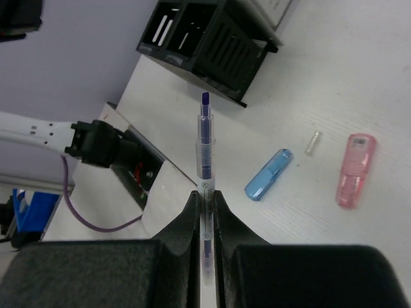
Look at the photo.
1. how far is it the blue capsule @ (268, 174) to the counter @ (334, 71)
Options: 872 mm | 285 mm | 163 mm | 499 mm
163 mm
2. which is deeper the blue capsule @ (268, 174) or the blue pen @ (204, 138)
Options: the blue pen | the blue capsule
the blue capsule
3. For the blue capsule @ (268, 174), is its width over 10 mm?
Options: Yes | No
Yes
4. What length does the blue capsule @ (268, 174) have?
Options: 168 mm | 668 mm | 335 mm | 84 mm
84 mm
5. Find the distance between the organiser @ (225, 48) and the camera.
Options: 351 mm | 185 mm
351 mm
